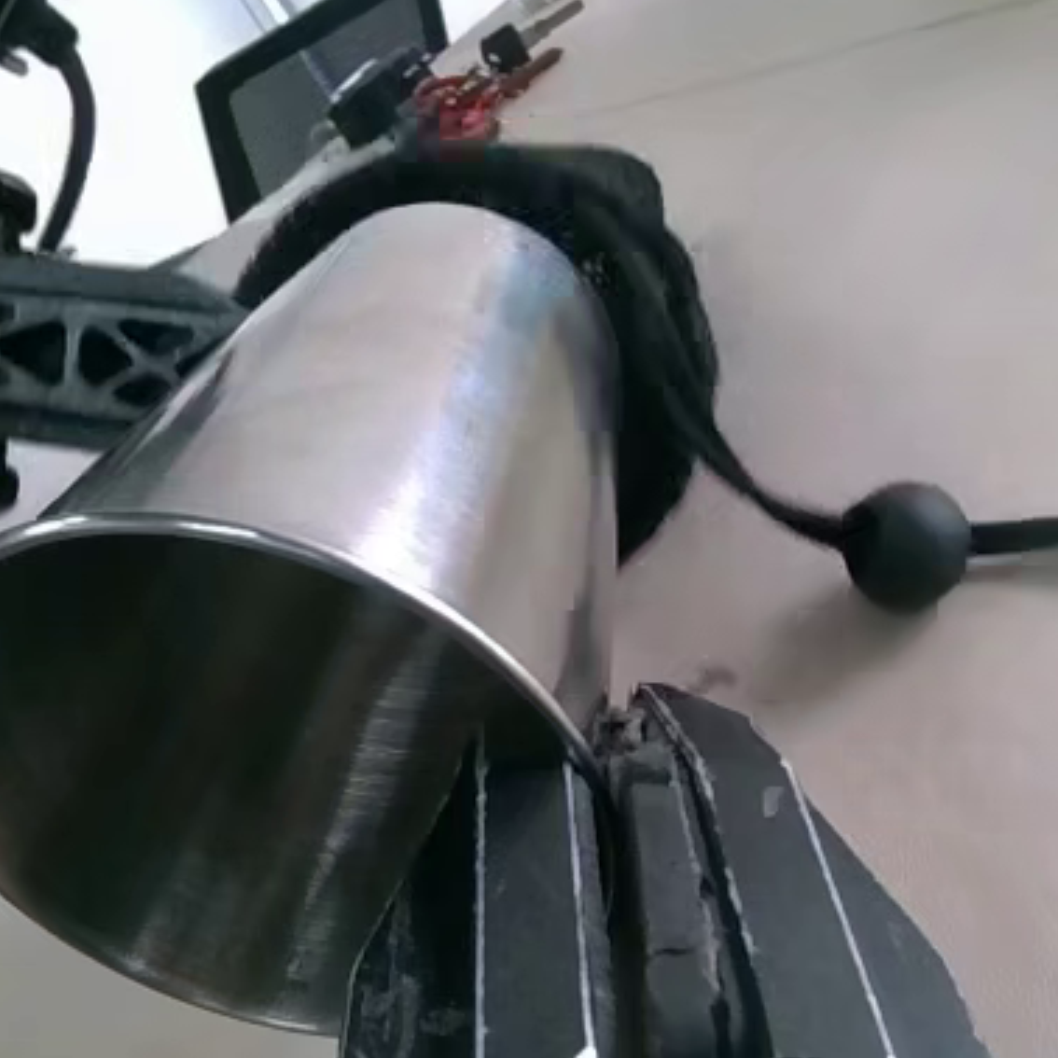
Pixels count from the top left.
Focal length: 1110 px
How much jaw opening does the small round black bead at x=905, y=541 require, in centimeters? 1.6 cm.
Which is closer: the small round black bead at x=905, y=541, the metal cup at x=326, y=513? The metal cup.
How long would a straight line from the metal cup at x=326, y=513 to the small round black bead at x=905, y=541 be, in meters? 0.094 m.
